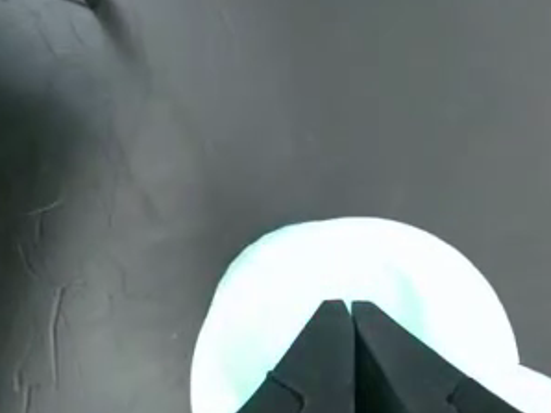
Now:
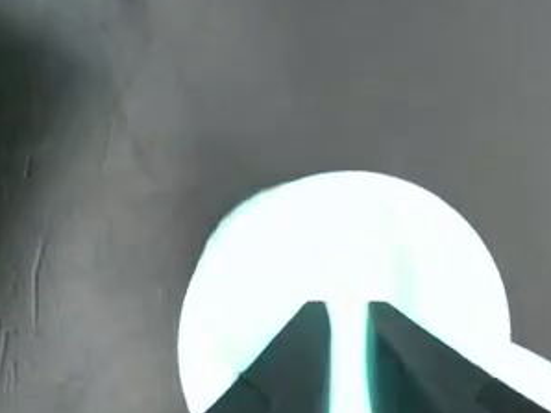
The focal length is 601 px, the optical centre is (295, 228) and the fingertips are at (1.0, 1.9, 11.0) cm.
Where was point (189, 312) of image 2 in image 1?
[199, 353]
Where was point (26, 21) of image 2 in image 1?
[30, 82]
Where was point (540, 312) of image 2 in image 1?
[544, 332]
